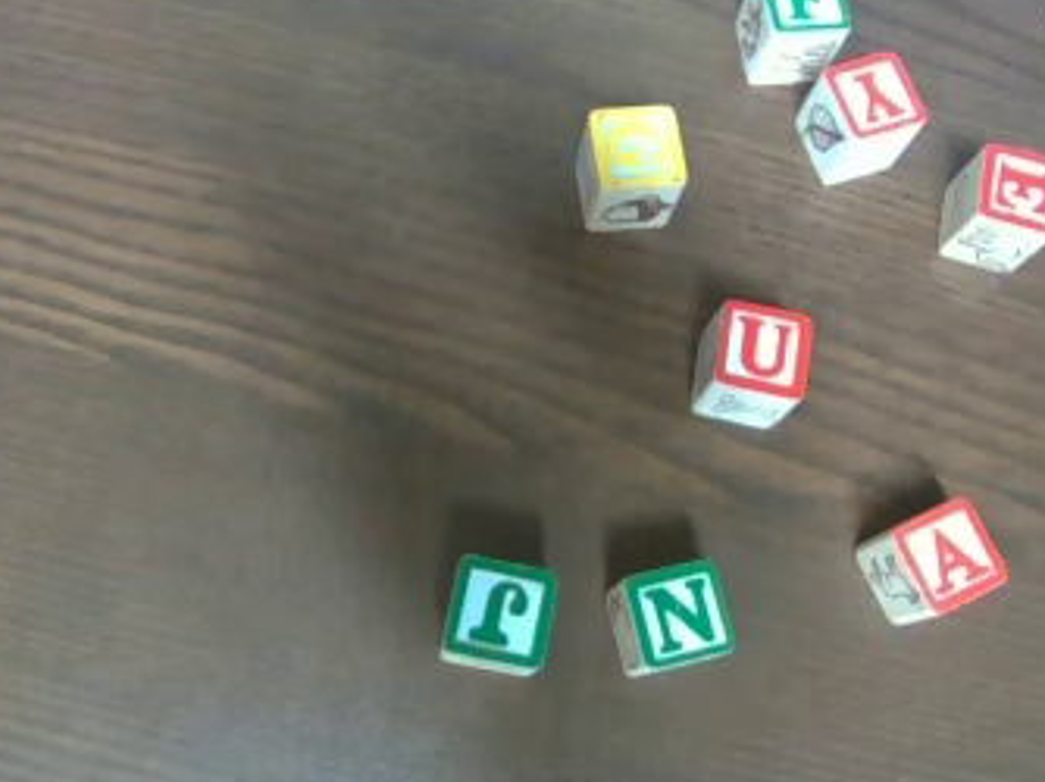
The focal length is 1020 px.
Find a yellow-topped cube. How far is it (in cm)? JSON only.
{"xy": [630, 167], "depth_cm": 34.2}
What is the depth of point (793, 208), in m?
0.377
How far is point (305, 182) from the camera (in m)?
0.362
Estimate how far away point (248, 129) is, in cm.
36.5
